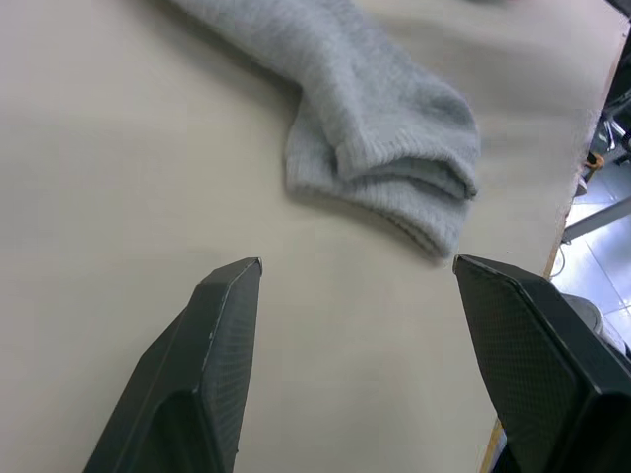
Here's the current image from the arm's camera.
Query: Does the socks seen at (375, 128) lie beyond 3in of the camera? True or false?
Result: True.
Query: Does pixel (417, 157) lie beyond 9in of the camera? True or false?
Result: False.
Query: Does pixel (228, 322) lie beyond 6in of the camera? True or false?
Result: False.
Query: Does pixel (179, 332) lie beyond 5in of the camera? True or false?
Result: False.
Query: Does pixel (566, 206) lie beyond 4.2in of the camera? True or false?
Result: True.
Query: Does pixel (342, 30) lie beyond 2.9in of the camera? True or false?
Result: True.
